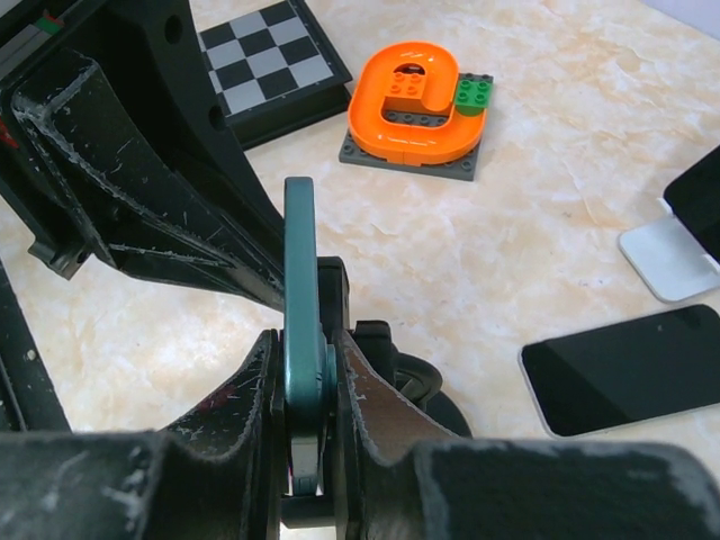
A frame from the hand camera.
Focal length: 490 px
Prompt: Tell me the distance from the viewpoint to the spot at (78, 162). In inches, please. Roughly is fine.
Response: 5 in

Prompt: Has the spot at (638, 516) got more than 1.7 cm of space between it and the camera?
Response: Yes

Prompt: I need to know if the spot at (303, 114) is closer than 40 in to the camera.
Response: Yes

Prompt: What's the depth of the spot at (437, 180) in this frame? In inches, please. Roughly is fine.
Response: 18 in

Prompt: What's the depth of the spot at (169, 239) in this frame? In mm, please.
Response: 175 mm

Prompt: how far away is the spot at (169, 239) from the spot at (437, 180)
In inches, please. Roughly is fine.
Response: 13 in

